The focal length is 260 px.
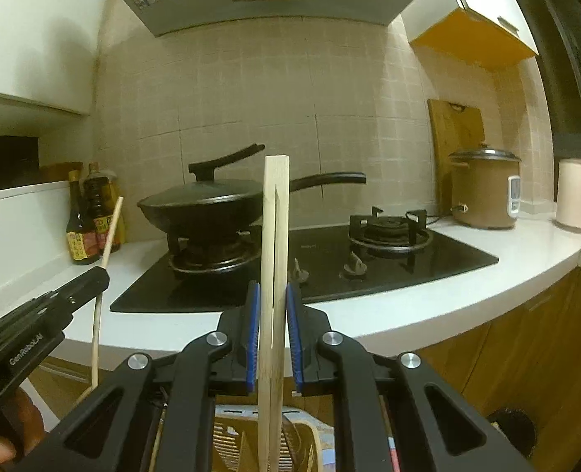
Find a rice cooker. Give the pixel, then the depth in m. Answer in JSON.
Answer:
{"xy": [483, 187], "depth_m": 0.581}

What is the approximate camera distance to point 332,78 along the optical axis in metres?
0.734

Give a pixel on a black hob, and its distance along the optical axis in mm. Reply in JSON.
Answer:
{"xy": [420, 258], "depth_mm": 458}

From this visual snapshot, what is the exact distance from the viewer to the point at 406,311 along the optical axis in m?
0.302

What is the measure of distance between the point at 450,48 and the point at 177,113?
1.107 meters

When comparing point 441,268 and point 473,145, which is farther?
point 473,145

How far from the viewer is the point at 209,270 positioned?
47.0 cm

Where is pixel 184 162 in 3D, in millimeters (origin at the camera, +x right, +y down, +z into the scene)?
(-344, -241, 754)

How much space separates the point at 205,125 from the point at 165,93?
198 mm

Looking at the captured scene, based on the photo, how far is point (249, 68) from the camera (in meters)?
0.699

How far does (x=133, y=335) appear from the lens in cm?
27.4

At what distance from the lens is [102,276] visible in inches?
5.65

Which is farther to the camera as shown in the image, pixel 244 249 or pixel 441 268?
pixel 244 249

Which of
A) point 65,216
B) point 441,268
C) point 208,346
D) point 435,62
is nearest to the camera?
point 208,346

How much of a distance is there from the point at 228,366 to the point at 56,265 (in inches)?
29.76

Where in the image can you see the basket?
[309, 452]

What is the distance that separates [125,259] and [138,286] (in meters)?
0.257

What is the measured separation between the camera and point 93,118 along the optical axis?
2.149 feet

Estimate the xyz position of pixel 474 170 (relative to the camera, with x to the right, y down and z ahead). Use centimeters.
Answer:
(54.8, -18.7, 59.0)

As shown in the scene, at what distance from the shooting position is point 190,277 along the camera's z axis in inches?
17.94
